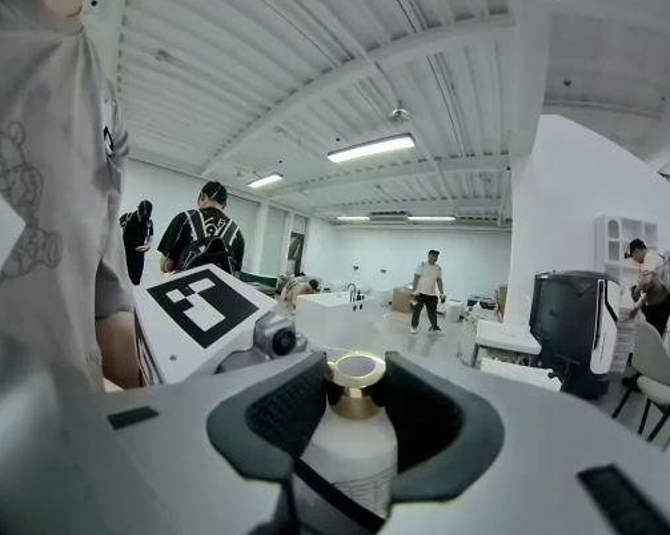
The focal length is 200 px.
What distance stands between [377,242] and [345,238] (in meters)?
0.979

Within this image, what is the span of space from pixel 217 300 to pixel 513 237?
8.268 feet

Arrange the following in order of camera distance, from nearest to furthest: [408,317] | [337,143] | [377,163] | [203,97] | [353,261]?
[203,97] < [337,143] < [377,163] < [408,317] < [353,261]

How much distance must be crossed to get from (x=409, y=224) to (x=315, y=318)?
3510mm

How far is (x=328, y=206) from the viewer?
5.300 m

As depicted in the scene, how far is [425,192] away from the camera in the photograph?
3813mm

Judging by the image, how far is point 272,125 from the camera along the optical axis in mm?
2018

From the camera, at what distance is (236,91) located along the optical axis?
1676mm

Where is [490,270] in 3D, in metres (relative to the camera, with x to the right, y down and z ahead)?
(3.688, 0.120, 4.001)

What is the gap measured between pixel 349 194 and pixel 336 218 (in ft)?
2.979

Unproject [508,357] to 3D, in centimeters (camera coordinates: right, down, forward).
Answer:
(125.5, 69.0, 111.9)

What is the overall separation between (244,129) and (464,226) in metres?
4.960

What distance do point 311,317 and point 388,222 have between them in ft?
10.969

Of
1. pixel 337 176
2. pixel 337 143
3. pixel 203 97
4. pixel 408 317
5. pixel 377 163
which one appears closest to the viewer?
pixel 203 97

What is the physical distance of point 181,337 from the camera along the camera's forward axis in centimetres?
9.2

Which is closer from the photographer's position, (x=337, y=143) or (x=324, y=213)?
(x=337, y=143)

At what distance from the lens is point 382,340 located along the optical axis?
10.923 feet

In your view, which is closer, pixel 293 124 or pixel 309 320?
pixel 293 124

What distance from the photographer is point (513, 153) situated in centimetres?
157.9

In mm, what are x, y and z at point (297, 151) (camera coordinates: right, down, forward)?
(-626, -1854, 2935)

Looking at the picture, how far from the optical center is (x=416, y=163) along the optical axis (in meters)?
2.718

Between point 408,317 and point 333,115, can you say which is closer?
point 333,115

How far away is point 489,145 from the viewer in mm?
1858
